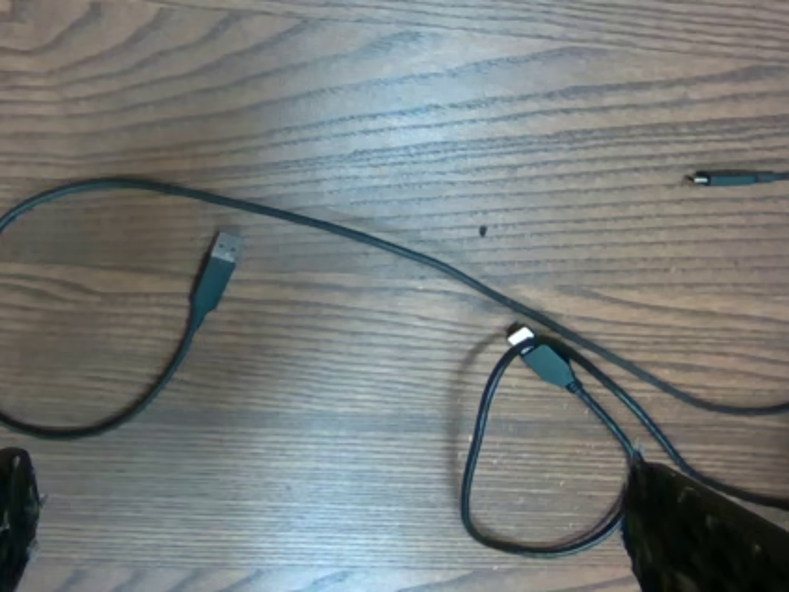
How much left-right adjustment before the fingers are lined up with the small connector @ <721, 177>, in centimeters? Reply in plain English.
Roughly 19.7 centimetres right.
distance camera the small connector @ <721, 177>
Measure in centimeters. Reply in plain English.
31.1 centimetres, roughly.
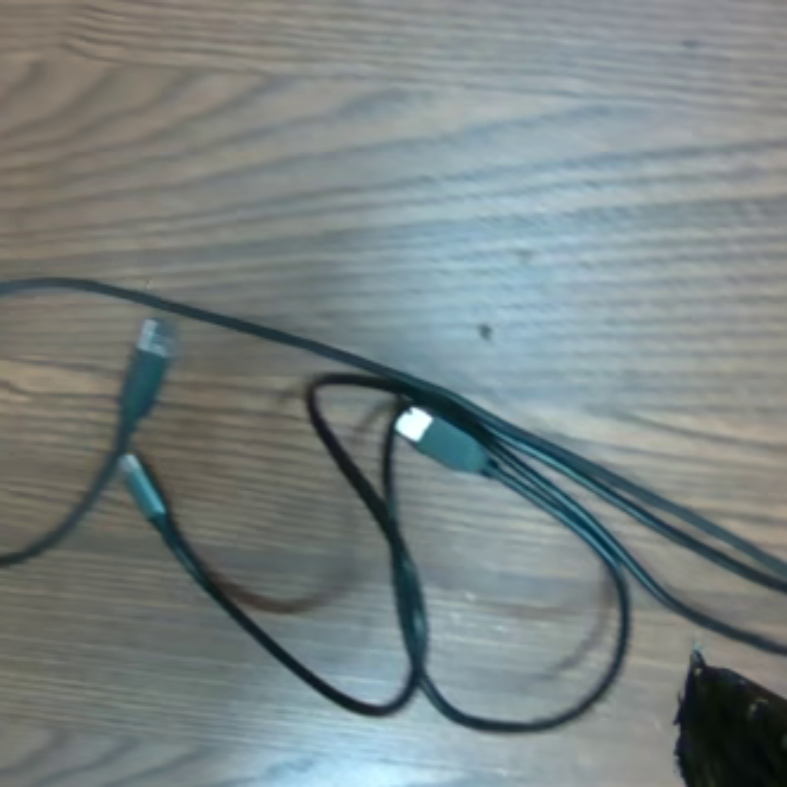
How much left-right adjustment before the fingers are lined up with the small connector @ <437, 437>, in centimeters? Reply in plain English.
Roughly 5.0 centimetres right.
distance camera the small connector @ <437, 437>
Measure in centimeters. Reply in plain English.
31.6 centimetres, roughly.
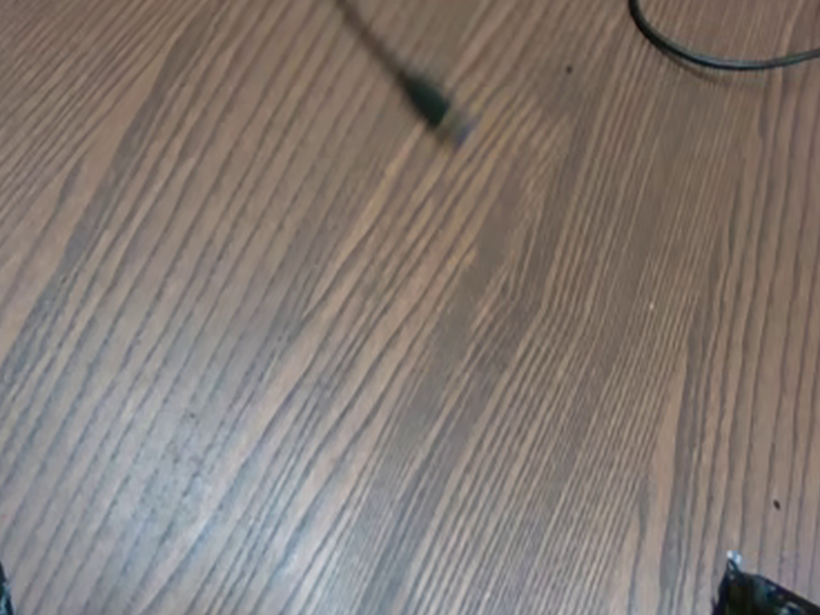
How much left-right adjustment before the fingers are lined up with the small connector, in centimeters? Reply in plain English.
Roughly 2.9 centimetres right.
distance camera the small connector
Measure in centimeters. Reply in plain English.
36.2 centimetres, roughly.
